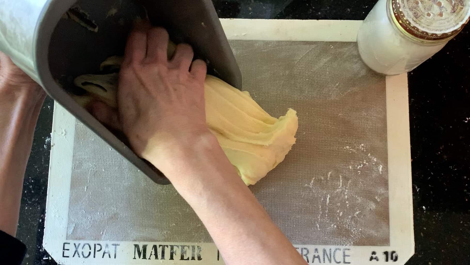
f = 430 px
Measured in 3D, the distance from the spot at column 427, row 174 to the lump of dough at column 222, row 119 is 0.243 m.
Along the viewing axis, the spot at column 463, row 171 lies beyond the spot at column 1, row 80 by 0.120 m.
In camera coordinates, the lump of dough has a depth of 0.408 m.
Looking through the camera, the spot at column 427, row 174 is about 0.480 m away.
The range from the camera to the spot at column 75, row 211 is 0.460 m.
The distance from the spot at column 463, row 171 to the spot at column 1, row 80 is 0.471 m.
